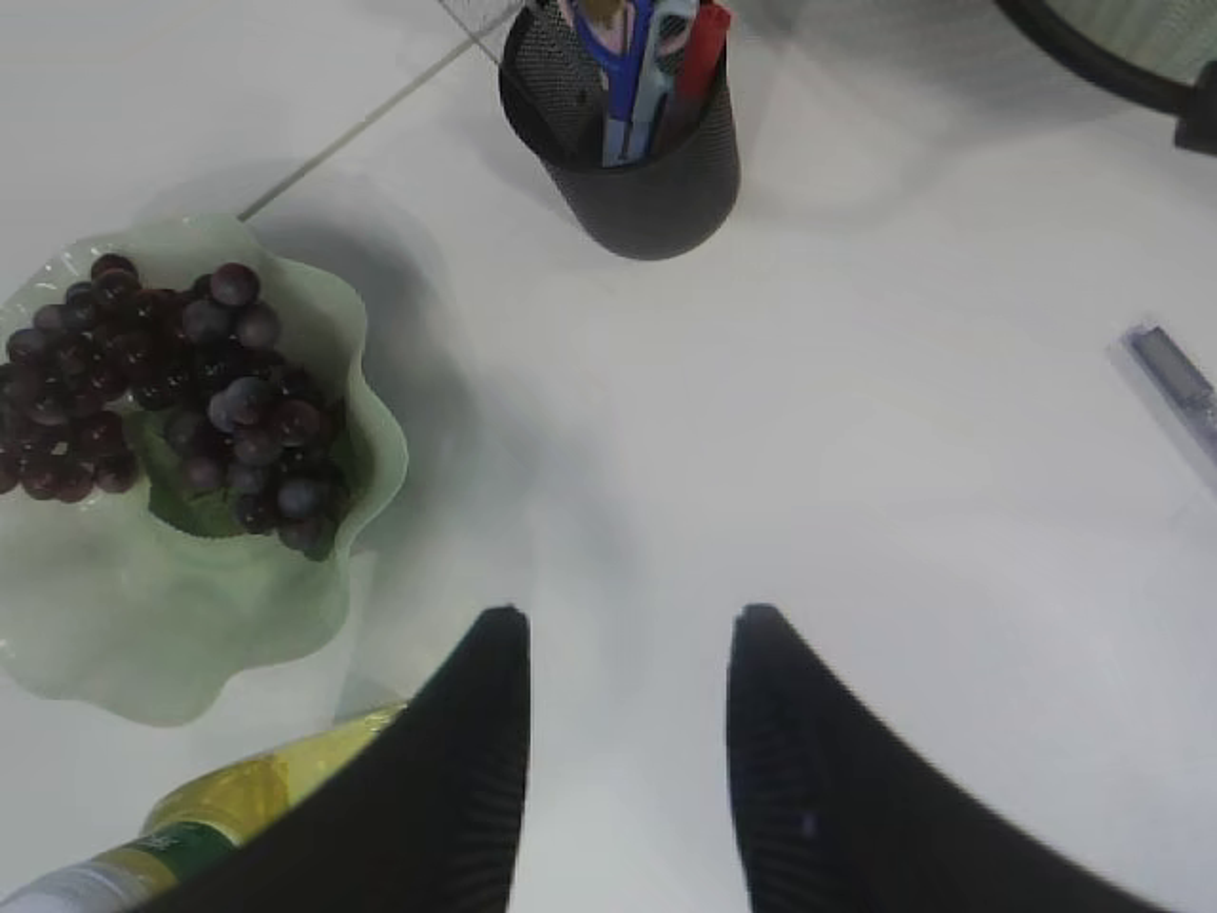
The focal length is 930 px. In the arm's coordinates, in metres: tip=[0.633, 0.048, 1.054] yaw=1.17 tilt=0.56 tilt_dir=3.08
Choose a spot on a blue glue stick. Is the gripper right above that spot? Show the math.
Blue glue stick: pixel (1178, 387)
Spot straight below the gripper: (757, 602)
Gap right in the image ~ 0.166 m
Gap up in the image ~ 0.087 m
Image right, in the arm's axes = (cos(yaw), sin(yaw)) = (cos(1.17), sin(1.17)) = (0.390, 0.921)
Image up, in the arm's axes = (-sin(yaw), cos(yaw)) = (-0.921, 0.390)
Move = gap right * image right + gap up * image up = 0.166 * (0.390, 0.921) + 0.087 * (-0.921, 0.390) = (-0.015, 0.187) m
New position = tip + move = (0.633, 0.048) + (-0.015, 0.187) = (0.618, 0.235) m
Length of the move = sqrt((-0.015)**2 + 0.187**2) = 0.188 m
Lined up (within 0.02 m)? 0.188 >= 0.02, so no
